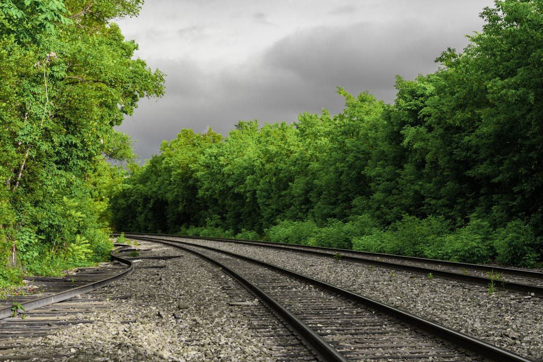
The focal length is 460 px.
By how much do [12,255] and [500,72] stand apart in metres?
17.3

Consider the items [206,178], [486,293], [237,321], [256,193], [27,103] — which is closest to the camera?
[237,321]

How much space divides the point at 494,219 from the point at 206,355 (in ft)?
53.4

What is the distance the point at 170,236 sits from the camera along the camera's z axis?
47.9 meters

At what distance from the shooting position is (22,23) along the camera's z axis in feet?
25.3

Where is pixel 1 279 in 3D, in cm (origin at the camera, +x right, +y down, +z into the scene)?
(-623, 228, 1047)

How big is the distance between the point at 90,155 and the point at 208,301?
27.3ft

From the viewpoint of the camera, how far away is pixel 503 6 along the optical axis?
16.6 meters

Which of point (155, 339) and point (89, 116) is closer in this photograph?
point (155, 339)

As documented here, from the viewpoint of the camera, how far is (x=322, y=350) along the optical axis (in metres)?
5.43

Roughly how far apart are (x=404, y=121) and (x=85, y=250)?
717 inches

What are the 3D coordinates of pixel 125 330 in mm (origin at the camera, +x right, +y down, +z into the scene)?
(-2121, 2174, 6610)

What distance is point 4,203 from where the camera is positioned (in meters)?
10.8

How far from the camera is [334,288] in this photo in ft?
32.2

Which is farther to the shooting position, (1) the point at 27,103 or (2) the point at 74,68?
(2) the point at 74,68

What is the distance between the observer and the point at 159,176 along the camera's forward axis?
2711 inches

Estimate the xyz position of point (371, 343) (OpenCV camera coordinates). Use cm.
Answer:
(129, 209, 593)

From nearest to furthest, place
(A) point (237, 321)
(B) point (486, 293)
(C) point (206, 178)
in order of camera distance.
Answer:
(A) point (237, 321) → (B) point (486, 293) → (C) point (206, 178)

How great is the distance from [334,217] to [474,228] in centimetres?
1529

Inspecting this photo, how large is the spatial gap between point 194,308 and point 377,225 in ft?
64.9

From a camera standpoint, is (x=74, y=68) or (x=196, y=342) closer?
(x=196, y=342)

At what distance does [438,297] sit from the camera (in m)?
9.32

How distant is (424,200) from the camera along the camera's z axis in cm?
2449
